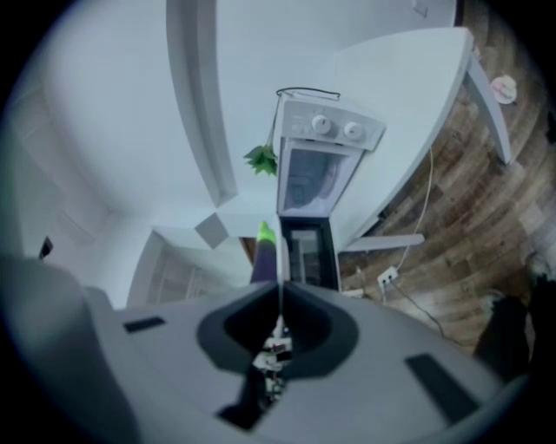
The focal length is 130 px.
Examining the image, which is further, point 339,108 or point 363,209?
point 363,209

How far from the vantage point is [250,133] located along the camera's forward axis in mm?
663

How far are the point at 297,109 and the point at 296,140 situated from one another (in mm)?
83

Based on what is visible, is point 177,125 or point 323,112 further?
point 177,125

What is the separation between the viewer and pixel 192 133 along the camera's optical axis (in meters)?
0.547

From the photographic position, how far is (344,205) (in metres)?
0.448

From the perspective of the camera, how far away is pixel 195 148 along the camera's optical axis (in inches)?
23.88

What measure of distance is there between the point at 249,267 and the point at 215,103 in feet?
7.617

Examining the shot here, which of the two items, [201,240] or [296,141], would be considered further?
[201,240]

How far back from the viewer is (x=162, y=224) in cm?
85.9

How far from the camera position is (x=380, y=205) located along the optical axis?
277 mm

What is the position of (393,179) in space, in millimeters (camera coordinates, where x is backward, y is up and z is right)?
(-227, 87, 250)

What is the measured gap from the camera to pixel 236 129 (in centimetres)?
64.2

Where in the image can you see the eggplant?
[265,253]

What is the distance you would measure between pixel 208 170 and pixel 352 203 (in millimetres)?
868

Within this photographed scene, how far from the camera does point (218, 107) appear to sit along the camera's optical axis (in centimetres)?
53.1

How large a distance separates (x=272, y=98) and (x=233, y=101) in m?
0.202

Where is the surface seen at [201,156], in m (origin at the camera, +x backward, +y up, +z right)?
(-0.675, 0.376, -0.473)
